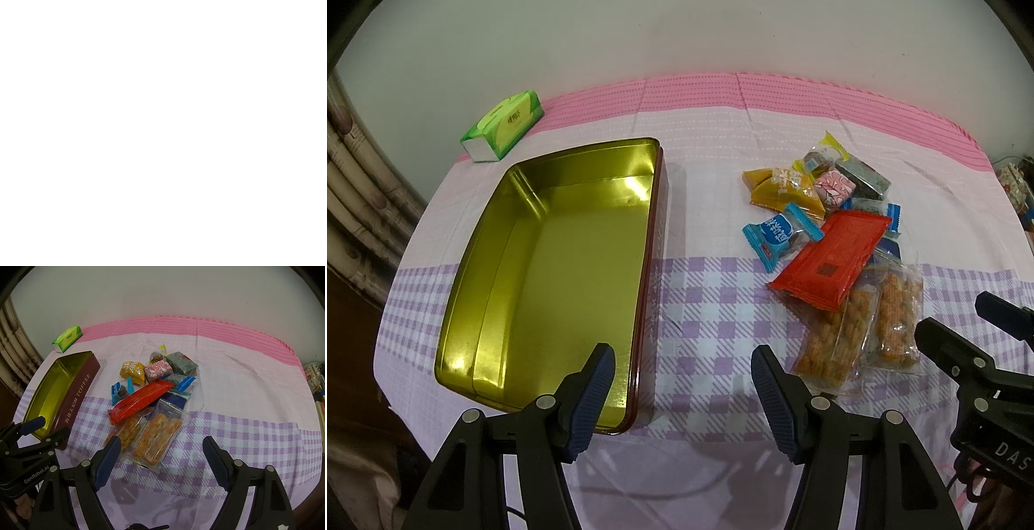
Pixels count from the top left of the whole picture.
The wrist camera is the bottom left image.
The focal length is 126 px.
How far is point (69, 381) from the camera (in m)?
0.28
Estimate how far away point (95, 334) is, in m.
0.41
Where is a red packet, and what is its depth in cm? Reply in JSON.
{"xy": [140, 400], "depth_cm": 18.6}
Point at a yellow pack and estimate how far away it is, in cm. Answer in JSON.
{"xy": [133, 371], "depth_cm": 22.9}
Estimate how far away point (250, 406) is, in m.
0.20
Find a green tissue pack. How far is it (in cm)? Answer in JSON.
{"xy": [67, 338], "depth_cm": 37.3}
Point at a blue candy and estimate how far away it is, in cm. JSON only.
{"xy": [120, 392], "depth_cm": 21.5}
